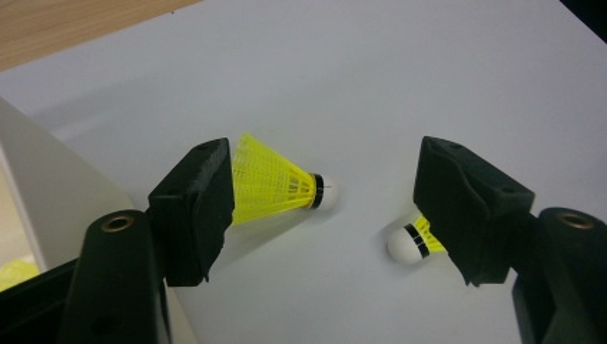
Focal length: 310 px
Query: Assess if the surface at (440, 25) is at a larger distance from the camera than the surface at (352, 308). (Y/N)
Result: Y
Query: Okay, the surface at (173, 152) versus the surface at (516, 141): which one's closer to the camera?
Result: the surface at (173, 152)
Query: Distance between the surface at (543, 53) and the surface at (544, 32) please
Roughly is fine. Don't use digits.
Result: three centimetres
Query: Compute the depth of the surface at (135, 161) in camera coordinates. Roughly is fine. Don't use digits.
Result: twenty-four centimetres
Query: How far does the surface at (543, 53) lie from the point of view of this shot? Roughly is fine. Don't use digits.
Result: thirty-three centimetres
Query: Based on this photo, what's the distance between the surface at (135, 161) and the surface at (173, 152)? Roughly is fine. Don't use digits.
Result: three centimetres
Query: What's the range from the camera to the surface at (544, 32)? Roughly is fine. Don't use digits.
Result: thirty-five centimetres
